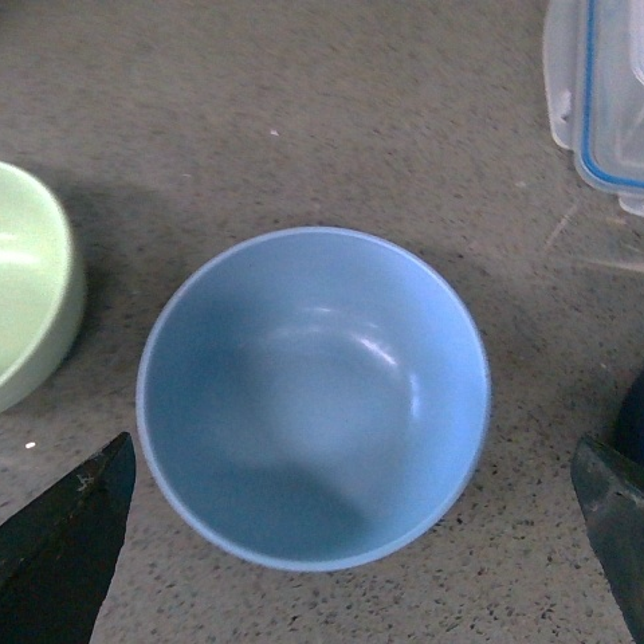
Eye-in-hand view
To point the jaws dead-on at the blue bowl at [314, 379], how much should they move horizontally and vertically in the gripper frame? left 0.1 cm, down 8.0 cm
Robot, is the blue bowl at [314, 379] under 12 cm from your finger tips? no
